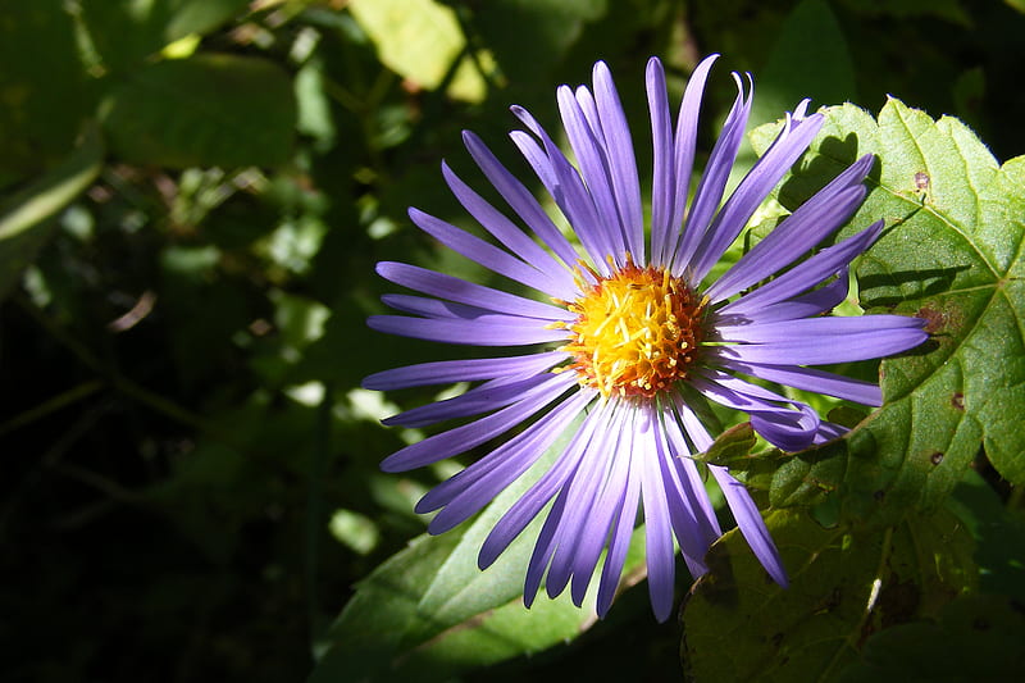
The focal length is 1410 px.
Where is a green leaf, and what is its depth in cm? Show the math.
Position in the image: (451, 606)
Edges: (310, 678), (641, 534)
Apparent size = sqrt((641 - 310)^2 + (678 - 534)^2) = 361 px
Actual size: about 2.8 cm
Distance = focal length * actual size / apparent size = 1410 * 2.8 / 361 = 10.9 cm
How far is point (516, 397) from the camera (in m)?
0.107
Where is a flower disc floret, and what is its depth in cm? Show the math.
Position in the image: (634, 332)
Edges: (581, 383), (684, 283)
Apparent size = sqrt((684 - 581)^2 + (383 - 283)^2) = 144 px
Actual size: about 1.1 cm
Distance = focal length * actual size / apparent size = 1410 * 1.1 / 144 = 10.8 cm
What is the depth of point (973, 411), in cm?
9.0
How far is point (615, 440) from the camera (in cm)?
10.6
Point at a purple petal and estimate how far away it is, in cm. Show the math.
Position in the image: (828, 346)
Edges: (715, 354), (928, 336)
Apparent size = sqrt((928 - 715)^2 + (354 - 336)^2) = 214 px
Actual size: about 1.3 cm
Distance = focal length * actual size / apparent size = 1410 * 1.3 / 214 = 8.6 cm
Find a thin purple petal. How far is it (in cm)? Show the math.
Position in the image: (460, 369)
Edges: (363, 382), (568, 356)
Apparent size = sqrt((568 - 363)^2 + (382 - 356)^2) = 207 px
Actual size: about 1.5 cm
Distance = focal length * actual size / apparent size = 1410 * 1.5 / 207 = 10.2 cm
